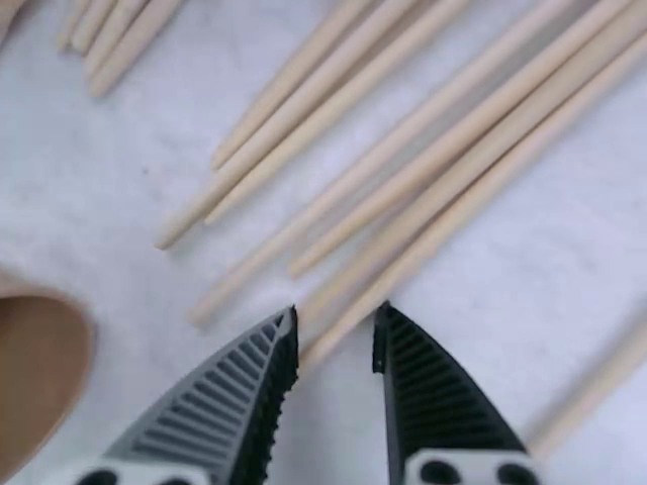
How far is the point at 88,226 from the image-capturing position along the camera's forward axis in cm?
16.6

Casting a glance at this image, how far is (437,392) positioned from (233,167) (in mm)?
89

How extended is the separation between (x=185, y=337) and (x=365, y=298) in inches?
2.73

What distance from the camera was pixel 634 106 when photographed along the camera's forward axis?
11.3 centimetres

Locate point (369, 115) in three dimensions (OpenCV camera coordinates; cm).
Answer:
(1.3, -3.7, 13.2)

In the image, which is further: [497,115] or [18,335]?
[18,335]

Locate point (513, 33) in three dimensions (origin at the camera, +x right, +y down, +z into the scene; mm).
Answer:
(48, -53, 116)

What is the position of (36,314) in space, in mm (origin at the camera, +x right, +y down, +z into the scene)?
(-107, 27, 171)

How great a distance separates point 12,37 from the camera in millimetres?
157

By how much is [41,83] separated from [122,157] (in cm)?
4.0

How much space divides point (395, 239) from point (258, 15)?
77 mm

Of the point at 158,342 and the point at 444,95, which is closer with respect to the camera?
the point at 444,95

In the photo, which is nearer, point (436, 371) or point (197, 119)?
point (436, 371)

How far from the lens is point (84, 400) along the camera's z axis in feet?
0.59

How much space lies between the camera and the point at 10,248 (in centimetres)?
17.4

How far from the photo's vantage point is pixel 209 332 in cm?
16.0

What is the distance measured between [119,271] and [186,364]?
0.04 m

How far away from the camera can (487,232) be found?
5.10 inches

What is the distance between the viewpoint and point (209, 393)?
9.3 cm

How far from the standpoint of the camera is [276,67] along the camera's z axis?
13.7 cm
